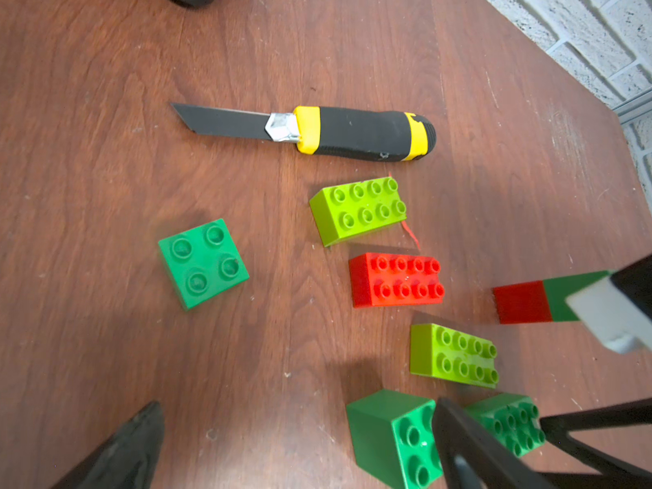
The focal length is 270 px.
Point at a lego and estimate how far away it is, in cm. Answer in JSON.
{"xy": [395, 279], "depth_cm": 17.8}
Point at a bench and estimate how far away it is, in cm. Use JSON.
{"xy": [42, 169], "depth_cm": 12.5}
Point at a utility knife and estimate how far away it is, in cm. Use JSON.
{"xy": [360, 133], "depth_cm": 19.9}
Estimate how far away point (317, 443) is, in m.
0.150
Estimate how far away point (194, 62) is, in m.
0.171
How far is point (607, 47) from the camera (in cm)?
50.6
